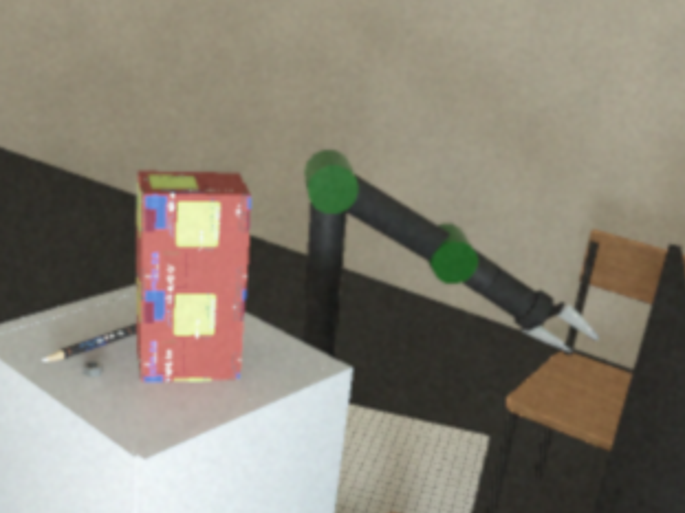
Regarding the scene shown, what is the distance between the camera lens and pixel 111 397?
2.739ft

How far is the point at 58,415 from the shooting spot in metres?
0.823

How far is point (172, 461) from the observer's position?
777 mm

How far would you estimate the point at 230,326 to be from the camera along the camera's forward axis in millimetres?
864

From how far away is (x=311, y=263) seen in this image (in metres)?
1.323

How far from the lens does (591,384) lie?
2.698 m

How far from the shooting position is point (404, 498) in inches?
62.09

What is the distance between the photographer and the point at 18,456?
0.898 meters
